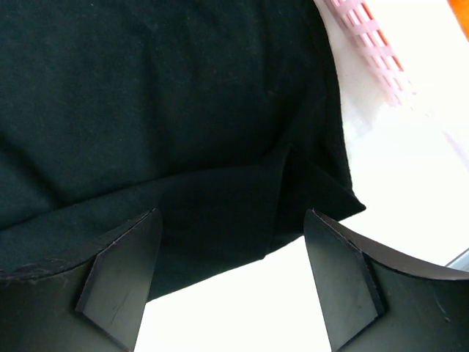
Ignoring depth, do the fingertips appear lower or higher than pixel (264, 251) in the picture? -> higher
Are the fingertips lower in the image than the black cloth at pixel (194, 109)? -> yes
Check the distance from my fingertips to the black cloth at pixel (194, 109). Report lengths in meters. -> 0.059
